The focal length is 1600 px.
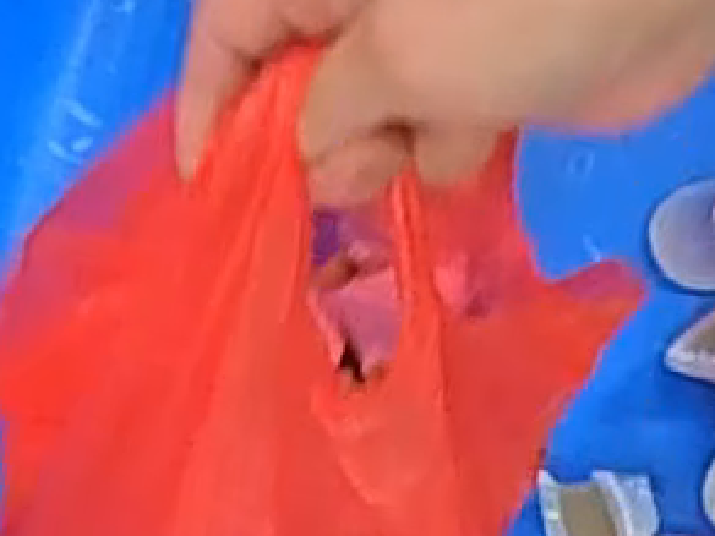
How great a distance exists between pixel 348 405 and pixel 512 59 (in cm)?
10.9

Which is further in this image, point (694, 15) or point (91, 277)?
point (91, 277)

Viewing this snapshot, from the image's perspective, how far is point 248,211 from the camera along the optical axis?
36.7 cm

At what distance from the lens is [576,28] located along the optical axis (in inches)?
12.62

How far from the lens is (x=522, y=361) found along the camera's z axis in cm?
46.7

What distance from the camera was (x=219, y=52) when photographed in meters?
0.36

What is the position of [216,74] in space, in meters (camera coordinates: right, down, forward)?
(-0.032, -0.043, 0.361)

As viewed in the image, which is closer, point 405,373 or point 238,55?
point 238,55

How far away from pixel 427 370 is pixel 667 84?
100 mm

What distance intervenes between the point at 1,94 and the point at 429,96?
347mm

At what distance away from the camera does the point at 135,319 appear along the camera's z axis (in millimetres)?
408

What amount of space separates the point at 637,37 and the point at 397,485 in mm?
143

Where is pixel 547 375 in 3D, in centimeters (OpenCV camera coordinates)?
(5.6, 3.2, 47.6)

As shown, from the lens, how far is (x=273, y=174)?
0.36m

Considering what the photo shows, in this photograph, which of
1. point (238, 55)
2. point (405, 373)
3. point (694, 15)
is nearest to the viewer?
point (694, 15)

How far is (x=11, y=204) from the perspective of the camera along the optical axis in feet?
2.11

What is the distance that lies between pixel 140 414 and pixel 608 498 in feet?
0.80

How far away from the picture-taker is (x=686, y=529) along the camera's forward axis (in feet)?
2.05

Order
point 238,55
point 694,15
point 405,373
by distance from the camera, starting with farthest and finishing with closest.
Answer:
point 405,373 > point 238,55 > point 694,15

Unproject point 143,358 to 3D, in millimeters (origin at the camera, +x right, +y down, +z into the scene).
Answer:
(-55, 23, 410)

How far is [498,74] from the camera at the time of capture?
1.066 ft
